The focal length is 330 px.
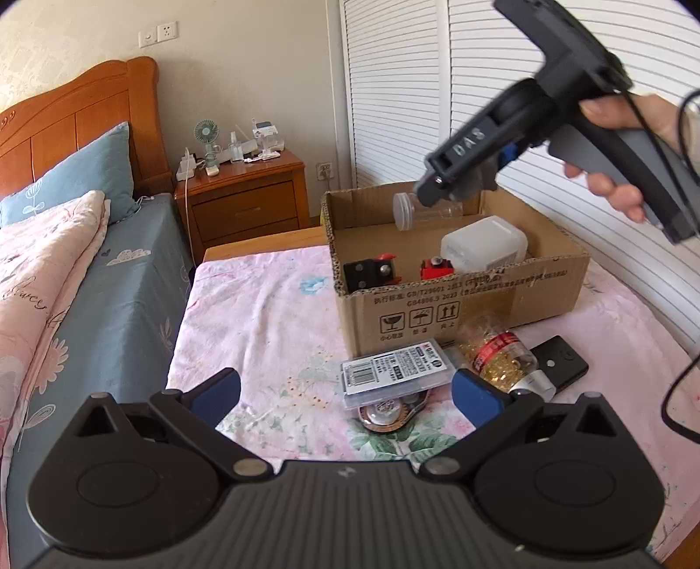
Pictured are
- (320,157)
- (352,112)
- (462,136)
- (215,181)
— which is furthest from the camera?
(320,157)

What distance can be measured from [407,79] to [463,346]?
0.943 meters

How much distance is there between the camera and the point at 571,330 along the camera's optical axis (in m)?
0.282

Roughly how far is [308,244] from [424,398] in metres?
0.292

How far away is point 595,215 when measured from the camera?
1.475 ft

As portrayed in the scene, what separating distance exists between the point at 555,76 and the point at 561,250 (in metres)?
0.230

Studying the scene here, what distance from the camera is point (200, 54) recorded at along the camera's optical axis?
39.06 inches

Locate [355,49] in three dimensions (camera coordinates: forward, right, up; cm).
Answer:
(109.2, 4.0, 103.1)

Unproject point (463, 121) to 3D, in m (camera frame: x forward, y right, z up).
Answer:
(0.698, 0.294, 0.433)

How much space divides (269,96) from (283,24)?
35.9 cm

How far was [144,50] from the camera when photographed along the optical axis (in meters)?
0.868

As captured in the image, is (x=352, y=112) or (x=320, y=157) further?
(x=320, y=157)

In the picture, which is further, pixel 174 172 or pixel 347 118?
pixel 347 118

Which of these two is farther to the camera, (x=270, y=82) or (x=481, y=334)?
(x=270, y=82)

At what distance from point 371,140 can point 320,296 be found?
1.121 metres

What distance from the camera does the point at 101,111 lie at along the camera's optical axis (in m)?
0.846

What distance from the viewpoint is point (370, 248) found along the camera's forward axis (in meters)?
0.414

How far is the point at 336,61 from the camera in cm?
121.7

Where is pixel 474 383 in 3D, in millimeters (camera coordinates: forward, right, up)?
(114, 49, -34)

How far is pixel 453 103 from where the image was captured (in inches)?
27.64

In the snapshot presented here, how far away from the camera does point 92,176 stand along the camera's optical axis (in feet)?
2.630

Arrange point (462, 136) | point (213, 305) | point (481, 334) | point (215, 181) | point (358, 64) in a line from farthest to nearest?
point (358, 64), point (215, 181), point (213, 305), point (481, 334), point (462, 136)

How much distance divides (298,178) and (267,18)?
0.807 meters
